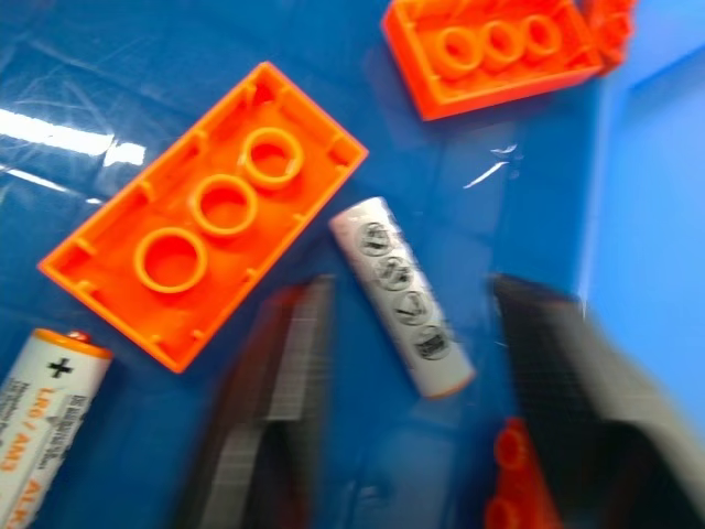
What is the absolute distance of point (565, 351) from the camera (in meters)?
0.068

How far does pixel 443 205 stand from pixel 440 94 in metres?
0.030

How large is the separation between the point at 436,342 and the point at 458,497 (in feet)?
0.138

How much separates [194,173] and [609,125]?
0.138 meters

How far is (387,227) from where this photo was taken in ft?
0.355

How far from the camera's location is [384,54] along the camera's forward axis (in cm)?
12.7

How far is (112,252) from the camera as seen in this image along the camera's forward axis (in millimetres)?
90

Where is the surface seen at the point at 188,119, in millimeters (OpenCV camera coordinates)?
(-38, -35, 105)

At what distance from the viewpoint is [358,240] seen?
0.107 m

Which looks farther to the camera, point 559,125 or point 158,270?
point 559,125

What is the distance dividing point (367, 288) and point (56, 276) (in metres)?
0.067

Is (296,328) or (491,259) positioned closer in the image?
(296,328)

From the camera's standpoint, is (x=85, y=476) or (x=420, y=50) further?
(x=420, y=50)

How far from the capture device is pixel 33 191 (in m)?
0.093

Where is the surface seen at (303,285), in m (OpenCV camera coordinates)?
(-0.010, 0.005, 0.102)

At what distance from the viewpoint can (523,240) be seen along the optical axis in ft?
0.433

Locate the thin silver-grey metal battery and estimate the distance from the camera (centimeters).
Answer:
[402,295], 10.8 centimeters

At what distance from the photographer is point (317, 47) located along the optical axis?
120mm
